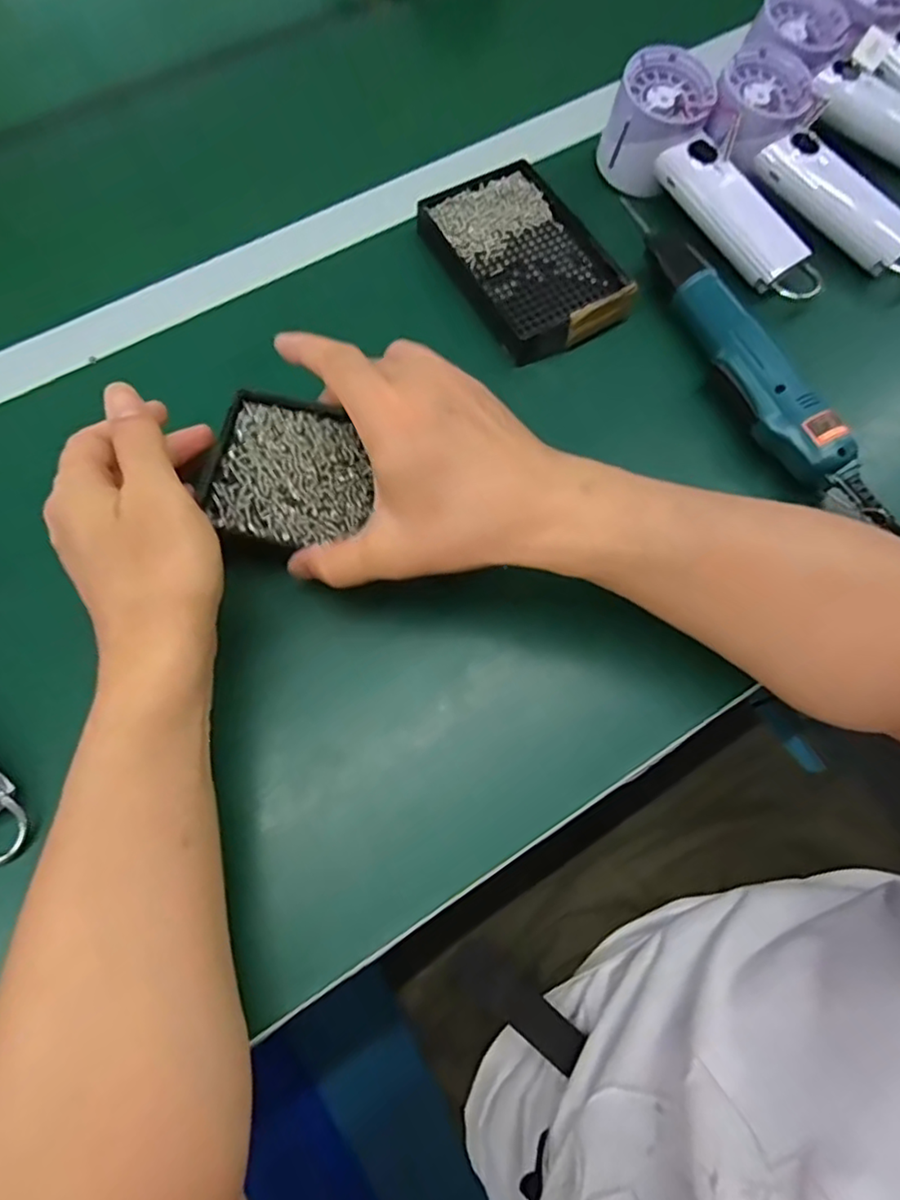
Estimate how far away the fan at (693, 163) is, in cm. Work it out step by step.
Edges: (631, 57), (762, 293)
True size: about 18.9 cm
Apparent size = sqrt((762 - 631)^2 + (293 - 57)^2) = 270 px
Focal length: about 630 px
Distance = focal length * true size / apparent size = 630 * 18.9 / 270 = 44.1 cm
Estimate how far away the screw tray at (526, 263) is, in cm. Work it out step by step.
Edges: (468, 181), (587, 341)
True size: about 13.5 cm
Apparent size = sqrt((587 - 468)^2 + (341 - 181)^2) = 199 px
Distance = focal length * true size / apparent size = 630 * 13.5 / 199 = 42.7 cm
